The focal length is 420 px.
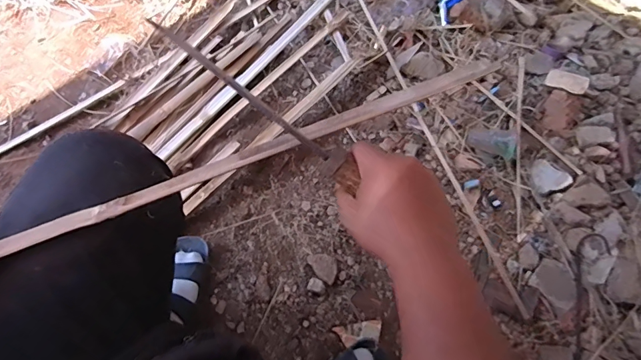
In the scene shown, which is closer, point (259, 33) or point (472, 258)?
point (472, 258)

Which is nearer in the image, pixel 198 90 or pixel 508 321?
pixel 508 321

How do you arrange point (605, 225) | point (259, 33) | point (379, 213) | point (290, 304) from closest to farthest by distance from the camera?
point (379, 213) → point (290, 304) → point (605, 225) → point (259, 33)

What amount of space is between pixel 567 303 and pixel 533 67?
0.505 meters

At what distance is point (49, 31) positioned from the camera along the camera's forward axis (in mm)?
983

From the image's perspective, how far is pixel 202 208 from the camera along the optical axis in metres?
0.846

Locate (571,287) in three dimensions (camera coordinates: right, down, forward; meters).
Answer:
(0.455, 0.194, 0.832)

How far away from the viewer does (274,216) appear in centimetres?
85.5

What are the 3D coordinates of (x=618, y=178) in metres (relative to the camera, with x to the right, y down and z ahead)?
(0.618, -0.007, 0.943)

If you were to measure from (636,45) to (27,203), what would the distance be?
127.1 centimetres

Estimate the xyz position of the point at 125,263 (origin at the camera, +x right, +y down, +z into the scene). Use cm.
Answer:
(-20.6, 8.8, 43.6)

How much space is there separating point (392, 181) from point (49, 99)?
0.896 metres

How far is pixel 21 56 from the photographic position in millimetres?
948

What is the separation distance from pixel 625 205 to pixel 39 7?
142.0 centimetres

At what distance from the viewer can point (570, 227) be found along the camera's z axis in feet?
2.922

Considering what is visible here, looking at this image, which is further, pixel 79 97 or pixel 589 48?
pixel 589 48

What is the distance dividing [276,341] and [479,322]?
0.519 metres

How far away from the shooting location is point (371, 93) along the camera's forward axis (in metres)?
0.973

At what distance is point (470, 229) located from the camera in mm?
874

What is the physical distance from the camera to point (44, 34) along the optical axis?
97.9cm

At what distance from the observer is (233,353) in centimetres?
34.2

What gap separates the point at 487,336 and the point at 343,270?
51.4cm

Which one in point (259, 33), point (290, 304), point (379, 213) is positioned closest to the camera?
point (379, 213)
